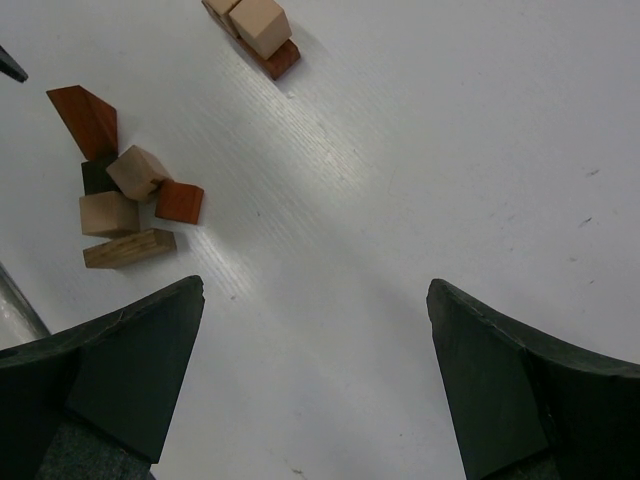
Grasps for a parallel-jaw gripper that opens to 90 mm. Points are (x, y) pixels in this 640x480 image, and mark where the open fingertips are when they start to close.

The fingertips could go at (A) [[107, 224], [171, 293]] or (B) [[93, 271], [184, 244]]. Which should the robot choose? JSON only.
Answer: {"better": "B", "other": "blocked"}

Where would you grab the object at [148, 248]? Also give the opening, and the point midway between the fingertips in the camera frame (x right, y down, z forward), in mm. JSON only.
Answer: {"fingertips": [[92, 273], [184, 229]], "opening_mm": 85, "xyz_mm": [-151, 11, 310]}

